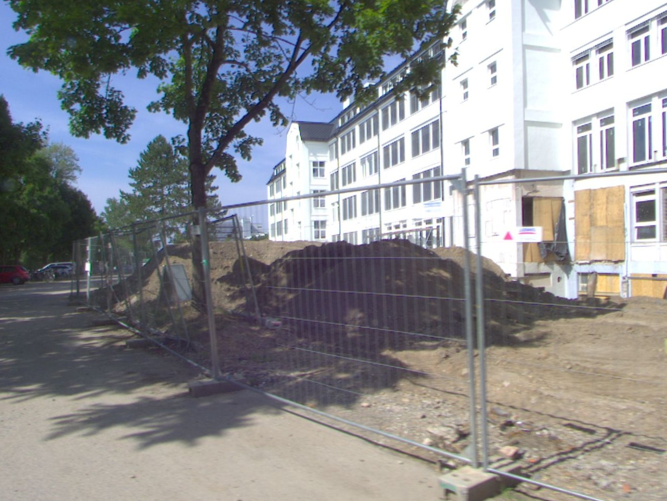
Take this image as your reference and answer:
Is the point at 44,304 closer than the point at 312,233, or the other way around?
the point at 44,304

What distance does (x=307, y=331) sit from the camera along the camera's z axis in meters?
10.8

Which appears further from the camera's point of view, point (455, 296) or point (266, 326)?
point (455, 296)

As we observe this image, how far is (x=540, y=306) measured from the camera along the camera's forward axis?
49.8ft

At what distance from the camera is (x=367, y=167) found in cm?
6133

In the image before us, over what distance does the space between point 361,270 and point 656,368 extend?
22.8 ft

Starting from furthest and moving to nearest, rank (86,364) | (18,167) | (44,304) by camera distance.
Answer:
(18,167) > (44,304) > (86,364)

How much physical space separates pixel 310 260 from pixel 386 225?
42.5 meters

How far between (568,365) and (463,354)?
151 cm

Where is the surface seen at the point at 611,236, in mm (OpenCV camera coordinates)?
(14924, -707, 28442)

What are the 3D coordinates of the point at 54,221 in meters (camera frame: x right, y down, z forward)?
(-28.05, -2.79, 53.93)

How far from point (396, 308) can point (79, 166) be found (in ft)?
256

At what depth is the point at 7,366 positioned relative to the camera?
24.8 ft

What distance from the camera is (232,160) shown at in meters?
14.9

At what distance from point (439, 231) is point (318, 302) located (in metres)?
34.1

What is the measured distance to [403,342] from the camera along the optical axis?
9.11 m

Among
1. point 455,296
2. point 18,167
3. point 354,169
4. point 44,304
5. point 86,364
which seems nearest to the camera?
point 86,364

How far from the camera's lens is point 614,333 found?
9857 mm

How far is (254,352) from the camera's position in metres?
8.37

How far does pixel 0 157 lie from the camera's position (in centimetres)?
1899

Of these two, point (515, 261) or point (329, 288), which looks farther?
point (515, 261)

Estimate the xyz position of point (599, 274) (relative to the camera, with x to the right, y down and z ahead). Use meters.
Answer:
(14.79, 1.31, 29.41)

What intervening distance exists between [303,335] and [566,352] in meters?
4.50
